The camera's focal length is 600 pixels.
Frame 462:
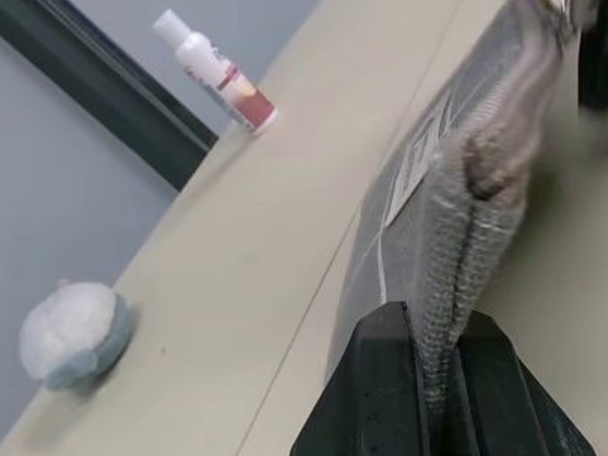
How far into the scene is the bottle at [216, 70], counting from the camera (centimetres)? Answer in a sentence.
It's 58.2cm away.

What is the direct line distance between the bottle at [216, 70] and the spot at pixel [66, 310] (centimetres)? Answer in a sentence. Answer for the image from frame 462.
My estimate is 26.8cm.

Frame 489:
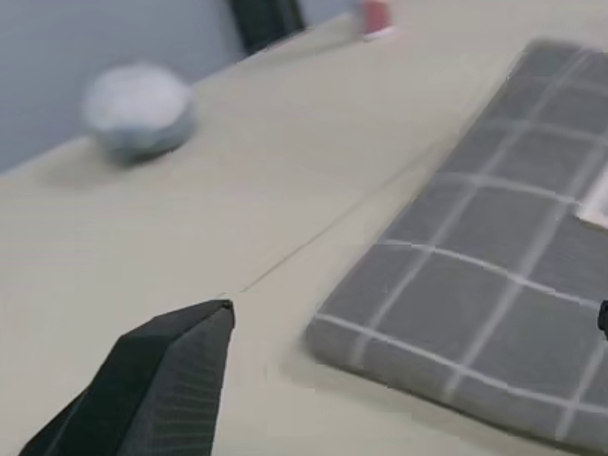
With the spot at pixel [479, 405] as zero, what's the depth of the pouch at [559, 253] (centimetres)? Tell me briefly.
Just about 3.0cm.

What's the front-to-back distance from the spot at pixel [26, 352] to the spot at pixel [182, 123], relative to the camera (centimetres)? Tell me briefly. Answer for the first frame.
55.2cm, approximately.

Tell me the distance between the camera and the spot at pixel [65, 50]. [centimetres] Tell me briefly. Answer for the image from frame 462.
Somewhere near 92.9cm.

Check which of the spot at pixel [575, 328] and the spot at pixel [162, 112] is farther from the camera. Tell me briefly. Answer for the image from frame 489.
the spot at pixel [162, 112]

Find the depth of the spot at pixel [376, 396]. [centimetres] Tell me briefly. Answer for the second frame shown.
Depth: 18.3cm.

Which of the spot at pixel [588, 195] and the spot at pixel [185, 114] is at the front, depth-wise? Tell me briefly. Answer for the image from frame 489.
The spot at pixel [588, 195], I think.

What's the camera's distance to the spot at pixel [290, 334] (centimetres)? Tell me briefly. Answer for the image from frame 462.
27.6cm.

